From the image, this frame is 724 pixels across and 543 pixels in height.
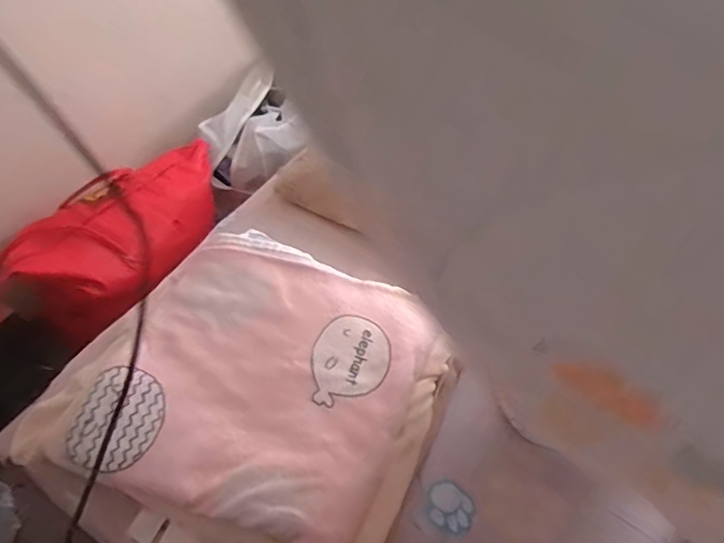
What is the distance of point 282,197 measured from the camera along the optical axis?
4.804 feet

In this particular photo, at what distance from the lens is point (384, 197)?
1330 mm

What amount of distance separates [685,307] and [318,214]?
32.93 inches

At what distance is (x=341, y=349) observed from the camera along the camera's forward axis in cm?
100.9

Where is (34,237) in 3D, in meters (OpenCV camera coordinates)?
(-0.875, -0.091, 1.508)

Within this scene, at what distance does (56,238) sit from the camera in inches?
61.01

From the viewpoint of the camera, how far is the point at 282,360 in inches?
39.23

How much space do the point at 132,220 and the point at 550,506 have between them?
4.280 ft

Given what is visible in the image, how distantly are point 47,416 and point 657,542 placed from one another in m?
1.037

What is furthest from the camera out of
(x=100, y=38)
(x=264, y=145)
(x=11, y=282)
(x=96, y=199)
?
(x=264, y=145)

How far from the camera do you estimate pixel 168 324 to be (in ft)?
3.369

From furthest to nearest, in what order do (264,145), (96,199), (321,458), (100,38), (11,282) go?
(264,145) > (96,199) > (11,282) > (100,38) > (321,458)

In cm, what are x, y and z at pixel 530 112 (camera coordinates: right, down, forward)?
(32.3, -30.6, 109.0)

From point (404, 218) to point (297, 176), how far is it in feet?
0.915

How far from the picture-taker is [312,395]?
0.956 meters

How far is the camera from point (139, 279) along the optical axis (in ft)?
5.349

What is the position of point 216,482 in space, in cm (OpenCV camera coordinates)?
(-22.2, 32.2, 86.3)

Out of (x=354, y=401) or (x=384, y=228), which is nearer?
(x=354, y=401)

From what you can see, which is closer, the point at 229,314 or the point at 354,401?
the point at 354,401

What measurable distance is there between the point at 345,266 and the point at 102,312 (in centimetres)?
70.8

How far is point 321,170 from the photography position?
133.6 centimetres

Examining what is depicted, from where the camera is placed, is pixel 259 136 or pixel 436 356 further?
pixel 259 136

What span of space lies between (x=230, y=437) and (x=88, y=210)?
1.003 metres
